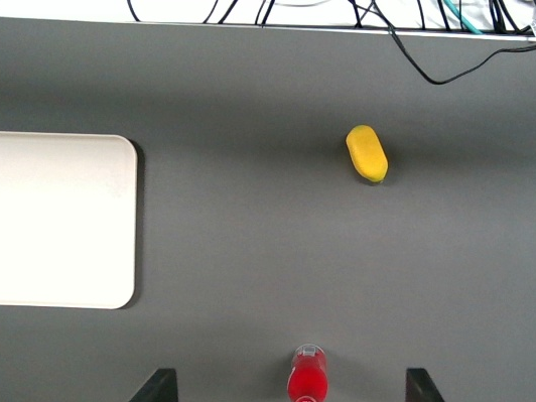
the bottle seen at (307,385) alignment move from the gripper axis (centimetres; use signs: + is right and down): 0.3, 15.9
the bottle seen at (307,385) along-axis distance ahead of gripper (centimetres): 29.6
